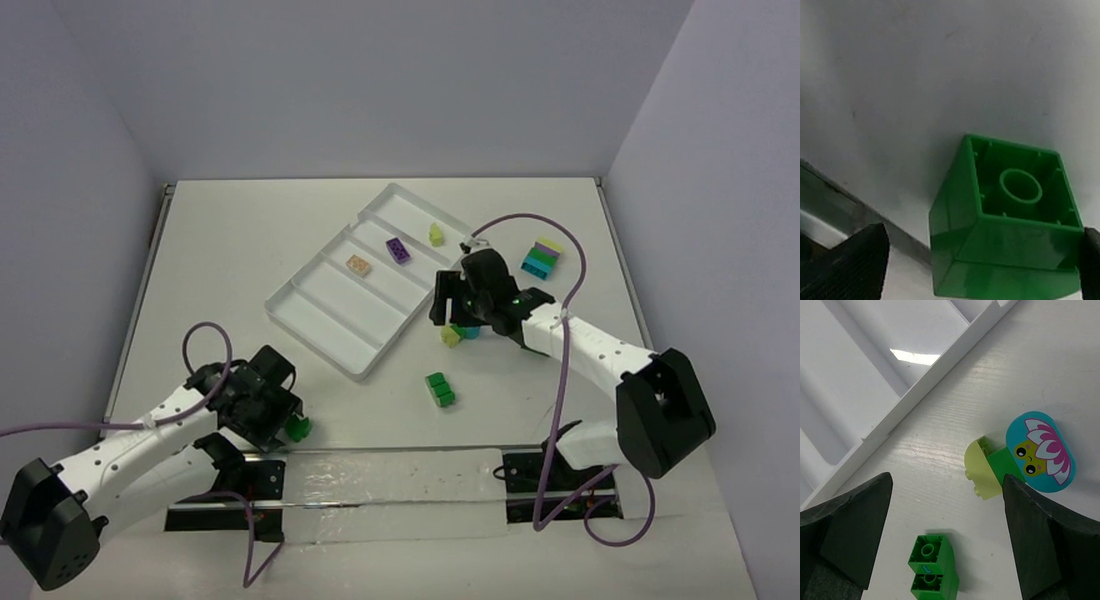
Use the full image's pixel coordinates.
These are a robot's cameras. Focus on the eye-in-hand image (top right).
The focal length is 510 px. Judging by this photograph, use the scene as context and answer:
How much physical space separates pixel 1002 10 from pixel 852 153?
6.0 cm

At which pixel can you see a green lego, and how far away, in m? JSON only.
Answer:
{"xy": [1006, 223], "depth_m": 0.126}

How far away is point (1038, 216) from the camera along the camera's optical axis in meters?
0.142

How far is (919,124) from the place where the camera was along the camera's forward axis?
0.143 meters

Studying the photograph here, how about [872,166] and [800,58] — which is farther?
[872,166]

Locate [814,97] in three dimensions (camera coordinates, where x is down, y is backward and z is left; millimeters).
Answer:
(-13, -134, 34)

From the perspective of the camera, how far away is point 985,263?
5.44 inches

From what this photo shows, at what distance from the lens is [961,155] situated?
14.6 centimetres

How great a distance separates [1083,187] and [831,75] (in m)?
0.089

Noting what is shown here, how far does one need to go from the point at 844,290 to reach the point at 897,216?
0.194 feet

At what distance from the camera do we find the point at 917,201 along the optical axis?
16.5cm

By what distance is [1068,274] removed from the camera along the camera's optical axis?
14.3 centimetres

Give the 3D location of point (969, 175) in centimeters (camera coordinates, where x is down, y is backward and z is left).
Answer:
(0.7, -13.6, -0.5)

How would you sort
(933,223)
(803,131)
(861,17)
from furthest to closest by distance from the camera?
(933,223), (803,131), (861,17)

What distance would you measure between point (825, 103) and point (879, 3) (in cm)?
3.3

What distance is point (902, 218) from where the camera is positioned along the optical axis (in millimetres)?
170

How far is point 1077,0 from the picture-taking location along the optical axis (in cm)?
12.0

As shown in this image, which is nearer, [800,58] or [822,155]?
[800,58]
